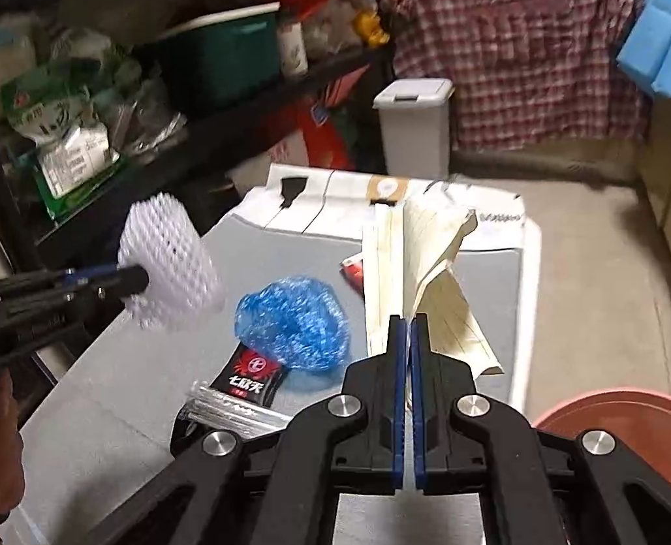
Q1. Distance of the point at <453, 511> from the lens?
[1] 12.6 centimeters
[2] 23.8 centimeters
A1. 2

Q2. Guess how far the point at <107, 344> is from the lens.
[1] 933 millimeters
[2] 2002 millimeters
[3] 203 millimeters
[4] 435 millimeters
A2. 4

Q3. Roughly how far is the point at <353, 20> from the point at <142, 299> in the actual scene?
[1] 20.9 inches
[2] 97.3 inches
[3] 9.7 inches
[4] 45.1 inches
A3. 4

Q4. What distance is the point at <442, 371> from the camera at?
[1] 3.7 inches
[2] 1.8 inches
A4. 1

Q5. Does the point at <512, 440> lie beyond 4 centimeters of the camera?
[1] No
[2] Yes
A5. 2

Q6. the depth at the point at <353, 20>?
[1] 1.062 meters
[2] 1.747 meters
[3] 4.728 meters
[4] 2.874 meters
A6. 1

